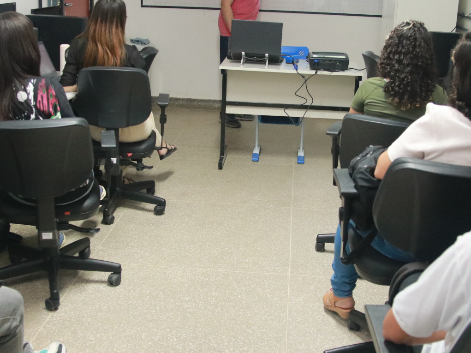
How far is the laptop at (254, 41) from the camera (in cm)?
393.6
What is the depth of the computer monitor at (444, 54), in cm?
396.1
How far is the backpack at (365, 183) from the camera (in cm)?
182.2
